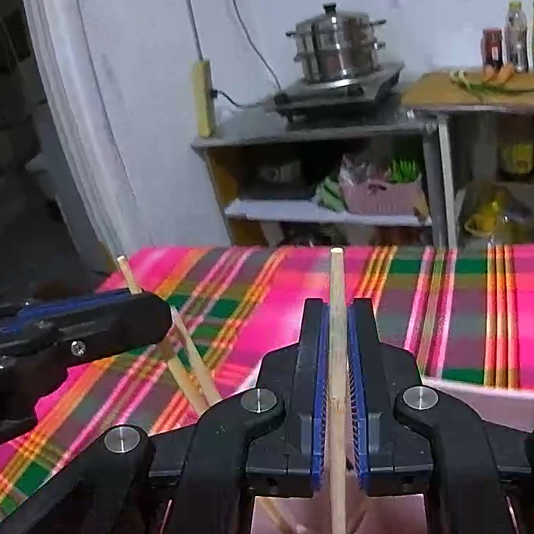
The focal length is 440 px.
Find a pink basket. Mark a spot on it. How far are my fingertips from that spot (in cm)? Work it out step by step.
Where the fingertips would meet: pixel (336, 323), depth ≈ 12.9 cm
Pink basket: pixel (377, 197), depth ≈ 117.0 cm
Forward = object depth - fingertip depth = 117.0 - 12.9 = 104.1 cm
Right of the fingertips ≈ 11.8 cm
Down from the fingertips ≈ -4.8 cm
Distance = √(forward² + right² + down²) = √(104.1² + 11.8² + (-4.8)²) = 104.9 cm
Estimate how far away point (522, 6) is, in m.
1.176
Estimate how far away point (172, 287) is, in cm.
54.0
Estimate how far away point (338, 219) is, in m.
1.246
